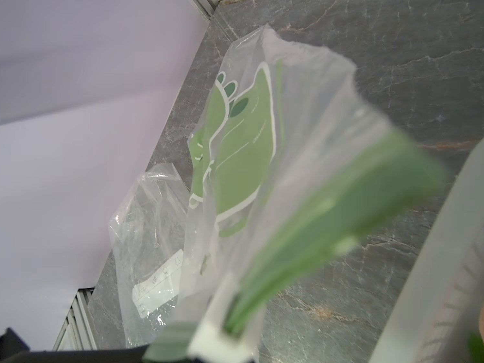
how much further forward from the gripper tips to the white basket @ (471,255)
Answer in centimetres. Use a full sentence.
For the fingertips to be even with the white basket @ (471,255), the arm must advance 1.4 centimetres.
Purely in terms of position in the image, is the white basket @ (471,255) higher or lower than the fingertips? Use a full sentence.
The white basket @ (471,255) is higher in the image.
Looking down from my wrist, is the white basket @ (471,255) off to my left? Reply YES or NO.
NO
